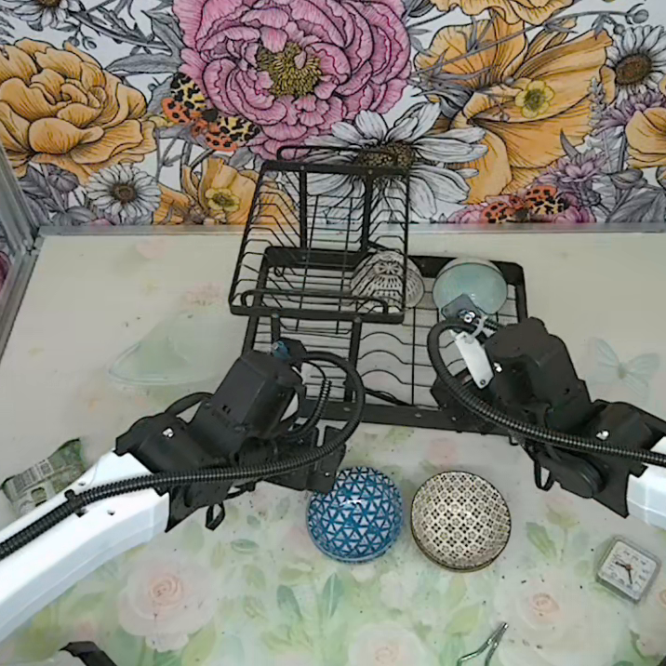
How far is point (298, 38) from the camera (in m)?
1.007
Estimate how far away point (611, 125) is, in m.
1.123
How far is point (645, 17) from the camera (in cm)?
98.2
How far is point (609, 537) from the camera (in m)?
0.888
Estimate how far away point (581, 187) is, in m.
1.226
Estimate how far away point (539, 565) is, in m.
0.873
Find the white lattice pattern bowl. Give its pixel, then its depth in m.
(401, 284), 0.835 m
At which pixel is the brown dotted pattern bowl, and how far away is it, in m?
(461, 521), 0.876 m
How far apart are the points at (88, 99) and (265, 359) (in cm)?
64.1
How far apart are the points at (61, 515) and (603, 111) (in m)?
0.970
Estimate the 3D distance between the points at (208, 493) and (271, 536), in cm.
35.1
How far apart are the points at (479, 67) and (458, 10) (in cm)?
9.6
